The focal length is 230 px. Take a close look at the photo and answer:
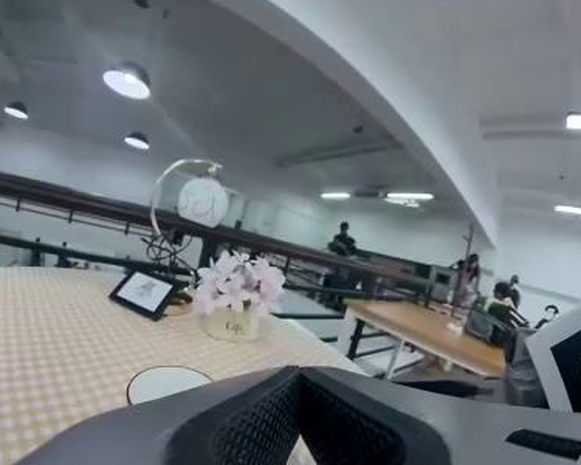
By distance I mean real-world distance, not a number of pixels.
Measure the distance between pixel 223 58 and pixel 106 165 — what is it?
3.285 meters

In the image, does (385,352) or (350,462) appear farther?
(385,352)

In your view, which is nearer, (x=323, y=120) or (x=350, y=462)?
(x=350, y=462)

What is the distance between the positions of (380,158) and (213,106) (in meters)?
3.199

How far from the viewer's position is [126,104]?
11.761 feet

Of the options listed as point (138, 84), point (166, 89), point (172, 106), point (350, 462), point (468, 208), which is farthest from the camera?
point (172, 106)

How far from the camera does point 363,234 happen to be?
5263 mm

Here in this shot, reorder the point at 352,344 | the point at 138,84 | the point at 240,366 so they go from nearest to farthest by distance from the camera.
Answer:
the point at 240,366 → the point at 352,344 → the point at 138,84

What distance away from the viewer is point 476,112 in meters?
2.649

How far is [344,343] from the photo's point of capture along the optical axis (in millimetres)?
1257

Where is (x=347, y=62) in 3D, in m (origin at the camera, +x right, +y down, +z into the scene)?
(0.340, -1.034, 1.247)

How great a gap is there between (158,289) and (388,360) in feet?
7.218

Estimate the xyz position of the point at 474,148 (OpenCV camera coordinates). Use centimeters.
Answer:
(259.7, -124.7, 275.0)

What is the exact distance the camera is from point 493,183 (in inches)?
139.70

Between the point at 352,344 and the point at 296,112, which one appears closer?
the point at 352,344

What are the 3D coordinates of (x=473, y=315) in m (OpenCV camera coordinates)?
(1.078, 0.472, 1.117)

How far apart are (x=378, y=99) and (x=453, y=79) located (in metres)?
1.680

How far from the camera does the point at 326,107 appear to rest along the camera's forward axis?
130.49 inches

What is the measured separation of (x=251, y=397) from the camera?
0.072m

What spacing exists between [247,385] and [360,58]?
5.814 feet

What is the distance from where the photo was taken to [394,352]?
1.753 m

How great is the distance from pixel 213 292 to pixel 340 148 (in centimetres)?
443.9

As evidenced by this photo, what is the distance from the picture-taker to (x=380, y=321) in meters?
1.100
